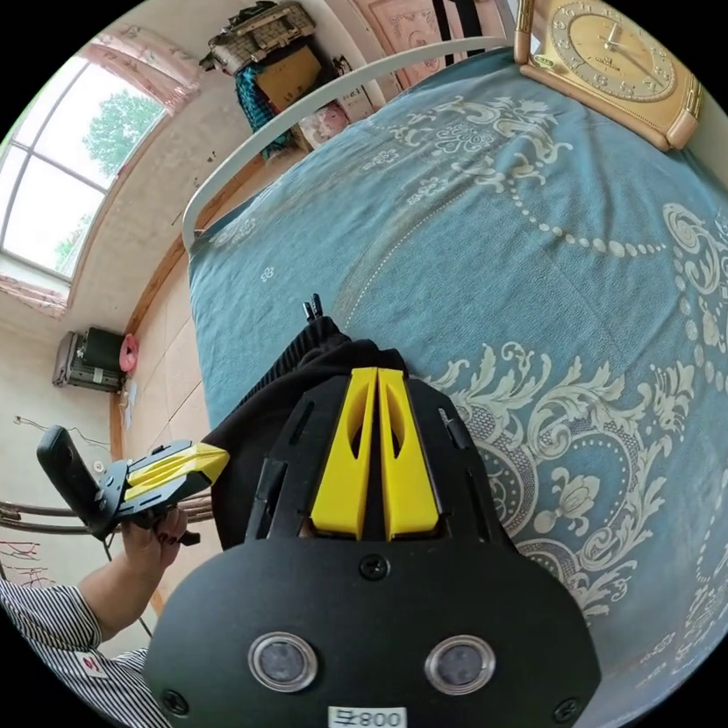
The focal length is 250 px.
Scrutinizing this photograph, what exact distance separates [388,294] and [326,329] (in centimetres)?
7.6

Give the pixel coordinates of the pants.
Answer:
(302, 371)

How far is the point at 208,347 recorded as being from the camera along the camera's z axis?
379 mm

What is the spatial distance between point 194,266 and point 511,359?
62.8 cm

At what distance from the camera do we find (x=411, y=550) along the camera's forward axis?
4.5 centimetres

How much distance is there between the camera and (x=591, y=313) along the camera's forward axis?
0.520 feet

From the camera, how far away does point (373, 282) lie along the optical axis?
10.46 inches

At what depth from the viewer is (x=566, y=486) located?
14.2cm

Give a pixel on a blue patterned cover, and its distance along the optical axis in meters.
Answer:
(565,239), 0.178 meters

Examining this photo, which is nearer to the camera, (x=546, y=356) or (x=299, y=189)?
(x=546, y=356)

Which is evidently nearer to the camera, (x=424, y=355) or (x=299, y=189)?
(x=424, y=355)

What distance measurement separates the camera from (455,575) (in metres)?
0.04

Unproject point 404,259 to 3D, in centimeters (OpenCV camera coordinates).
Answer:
(4.3, -11.5, 25.4)

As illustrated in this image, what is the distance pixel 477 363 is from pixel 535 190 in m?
0.22

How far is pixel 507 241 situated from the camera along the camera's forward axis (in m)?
0.21

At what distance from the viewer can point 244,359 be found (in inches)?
12.96

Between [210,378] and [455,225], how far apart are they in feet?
1.34

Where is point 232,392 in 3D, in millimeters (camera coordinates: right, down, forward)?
(-188, 38, 323)
